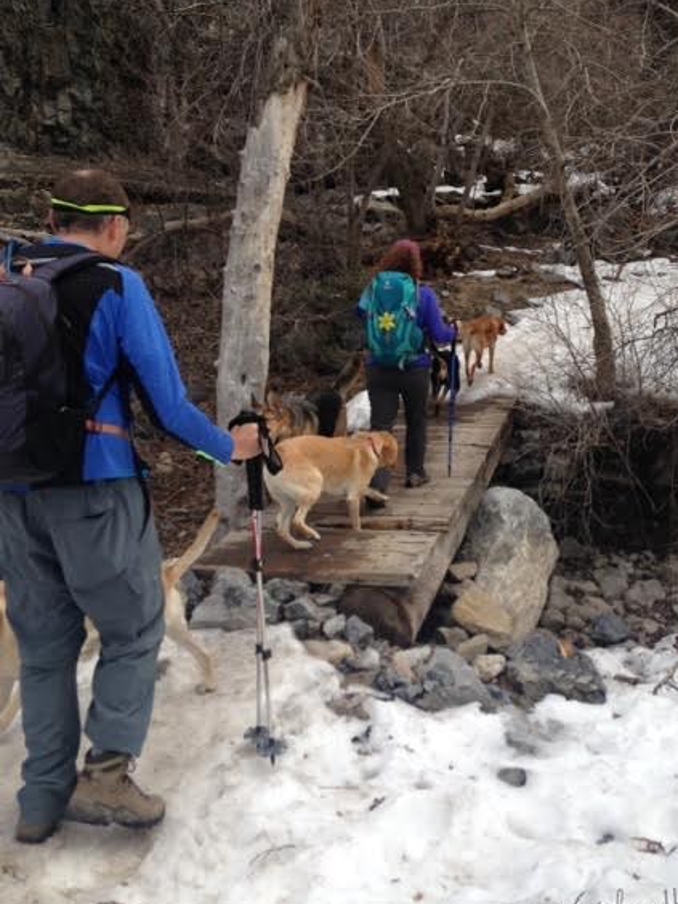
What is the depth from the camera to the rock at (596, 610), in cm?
825.8
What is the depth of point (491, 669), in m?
5.574
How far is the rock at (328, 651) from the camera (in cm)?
512.5
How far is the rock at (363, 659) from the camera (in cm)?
506.2
